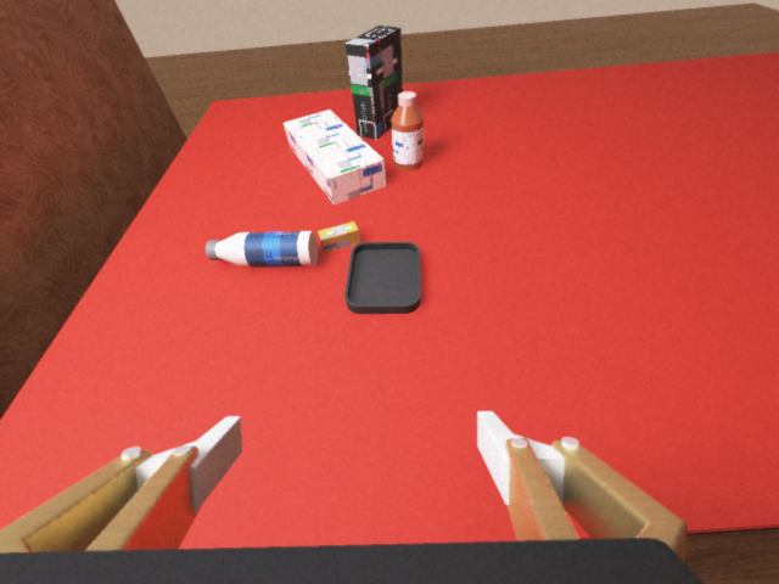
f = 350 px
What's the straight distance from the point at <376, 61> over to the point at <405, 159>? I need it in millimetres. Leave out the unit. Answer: 200
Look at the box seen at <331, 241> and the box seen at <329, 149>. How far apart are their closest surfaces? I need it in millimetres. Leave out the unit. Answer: 93
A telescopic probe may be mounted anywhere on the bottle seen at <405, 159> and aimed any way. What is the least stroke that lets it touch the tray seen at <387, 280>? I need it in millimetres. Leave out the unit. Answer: 219
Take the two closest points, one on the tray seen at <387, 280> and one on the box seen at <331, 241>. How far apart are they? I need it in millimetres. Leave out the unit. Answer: 17
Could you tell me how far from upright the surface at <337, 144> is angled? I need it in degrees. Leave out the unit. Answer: 90
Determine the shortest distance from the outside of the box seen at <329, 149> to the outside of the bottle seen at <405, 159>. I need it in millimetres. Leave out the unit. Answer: 46
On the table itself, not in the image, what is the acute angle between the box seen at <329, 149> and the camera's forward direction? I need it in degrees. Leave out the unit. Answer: 24
